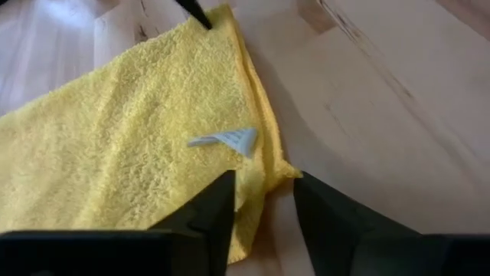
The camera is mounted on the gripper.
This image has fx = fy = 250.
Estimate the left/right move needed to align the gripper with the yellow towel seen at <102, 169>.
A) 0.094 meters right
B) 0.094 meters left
B) 0.094 meters left
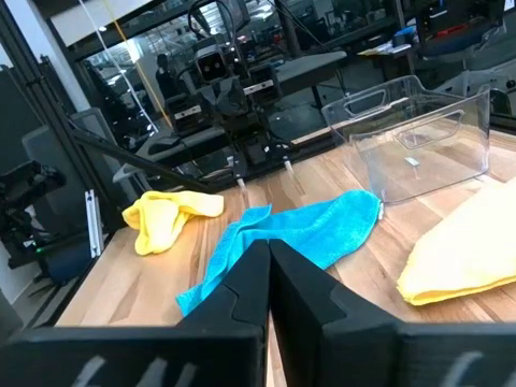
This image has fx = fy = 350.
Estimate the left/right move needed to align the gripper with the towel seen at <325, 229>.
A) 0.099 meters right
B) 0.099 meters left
A) 0.099 meters right
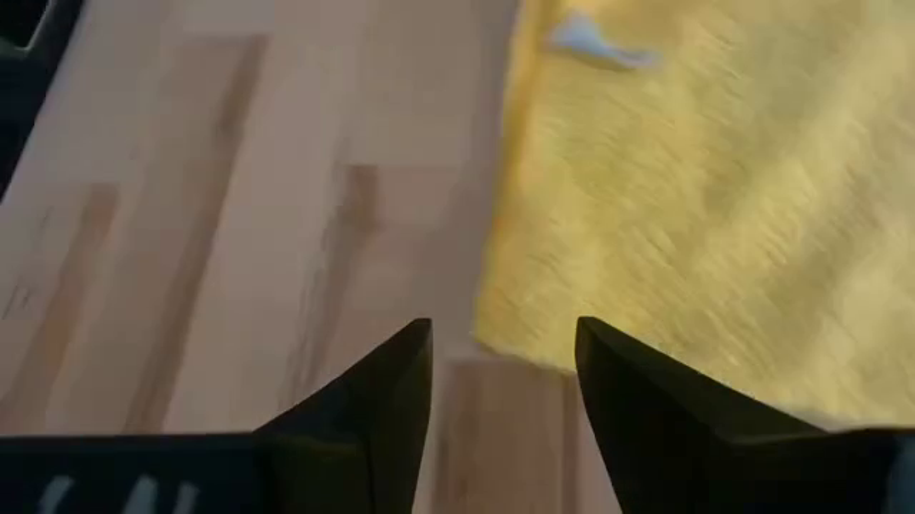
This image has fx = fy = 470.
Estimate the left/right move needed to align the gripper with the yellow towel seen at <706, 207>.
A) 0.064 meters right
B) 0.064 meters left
A) 0.064 meters right
